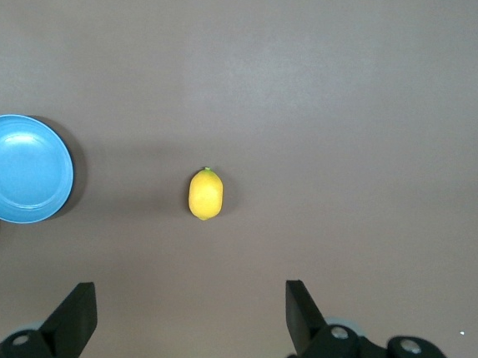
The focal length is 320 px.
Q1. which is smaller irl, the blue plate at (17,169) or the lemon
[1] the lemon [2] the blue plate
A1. 1

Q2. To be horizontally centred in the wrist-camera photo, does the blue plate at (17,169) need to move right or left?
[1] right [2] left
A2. 1

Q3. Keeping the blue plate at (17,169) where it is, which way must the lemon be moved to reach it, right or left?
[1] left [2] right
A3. 1

